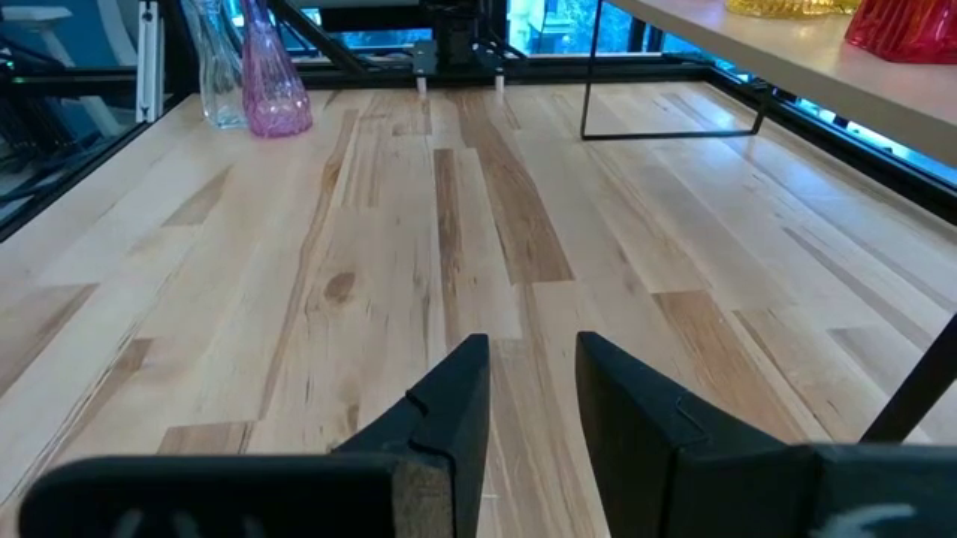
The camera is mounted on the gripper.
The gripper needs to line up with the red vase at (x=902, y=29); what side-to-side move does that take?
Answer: Right by 0.171 metres.
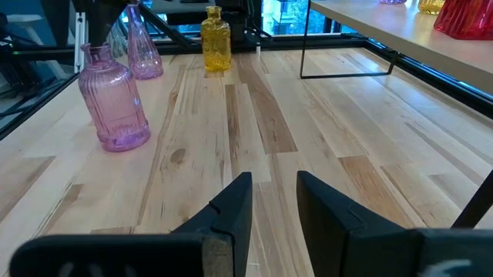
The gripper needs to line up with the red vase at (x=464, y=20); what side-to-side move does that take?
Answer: Right by 0.172 metres.
